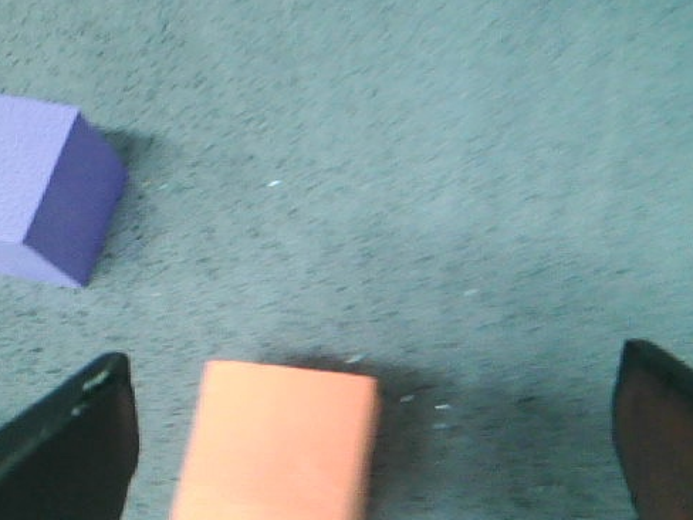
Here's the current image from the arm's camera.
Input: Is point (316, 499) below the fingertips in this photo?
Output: Yes.
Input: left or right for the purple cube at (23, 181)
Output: Pretty sure it's left.
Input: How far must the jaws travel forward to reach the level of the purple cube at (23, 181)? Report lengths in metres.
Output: Looks like 0.16m.
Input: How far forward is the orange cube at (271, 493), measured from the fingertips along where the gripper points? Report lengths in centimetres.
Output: 8cm more.
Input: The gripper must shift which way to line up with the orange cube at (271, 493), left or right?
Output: From what I can see, left.
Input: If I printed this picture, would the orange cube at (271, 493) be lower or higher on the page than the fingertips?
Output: In the picture, the orange cube at (271, 493) appears lower than the fingertips.
